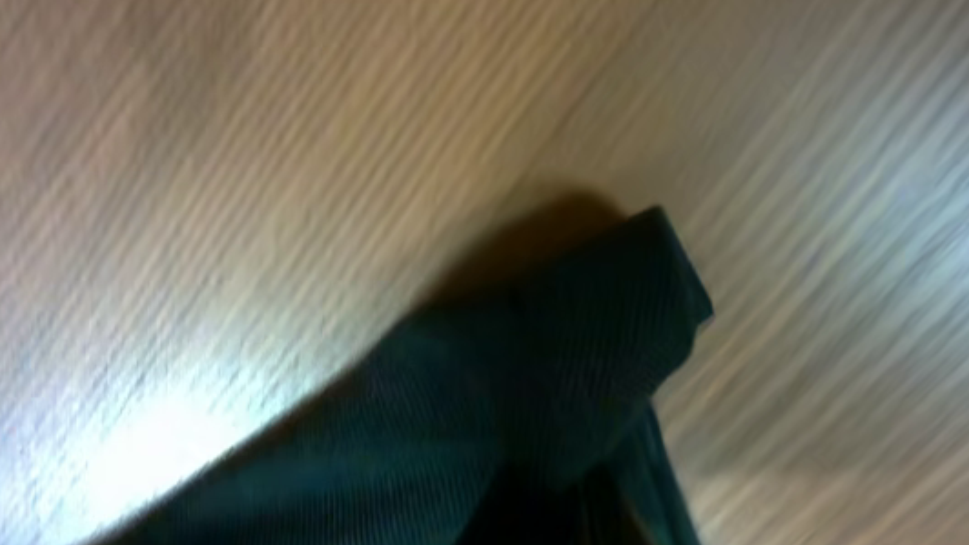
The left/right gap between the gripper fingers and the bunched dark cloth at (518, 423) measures 0.5 cm left.
